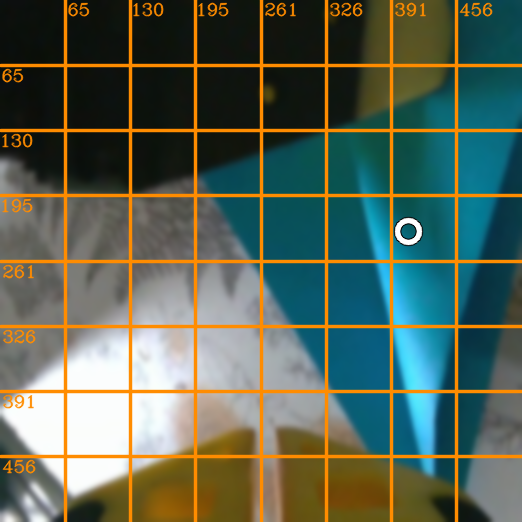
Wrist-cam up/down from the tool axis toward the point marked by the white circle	Up
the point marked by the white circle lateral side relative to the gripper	Right
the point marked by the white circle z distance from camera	4 inches
